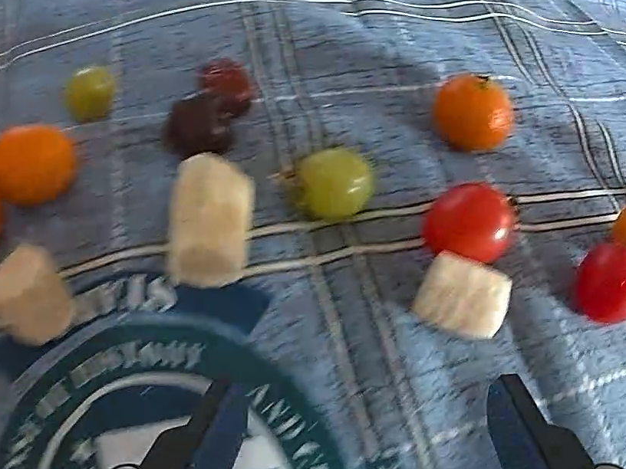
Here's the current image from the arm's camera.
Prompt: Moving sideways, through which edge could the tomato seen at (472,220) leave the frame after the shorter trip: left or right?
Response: right

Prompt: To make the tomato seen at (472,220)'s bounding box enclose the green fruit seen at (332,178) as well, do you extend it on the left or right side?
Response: left

